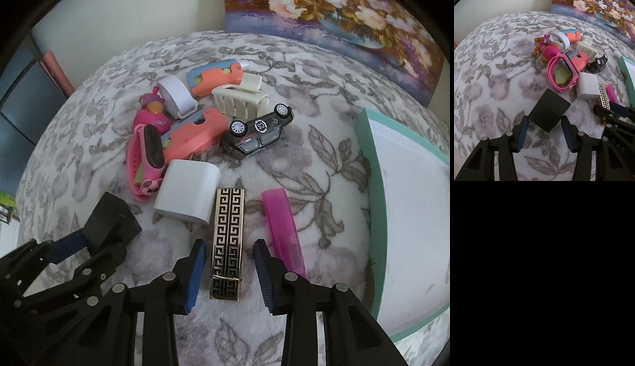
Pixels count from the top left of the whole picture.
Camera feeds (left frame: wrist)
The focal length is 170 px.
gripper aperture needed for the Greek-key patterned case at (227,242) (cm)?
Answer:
2.0 centimetres
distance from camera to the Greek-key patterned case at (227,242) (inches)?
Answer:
4.4 inches
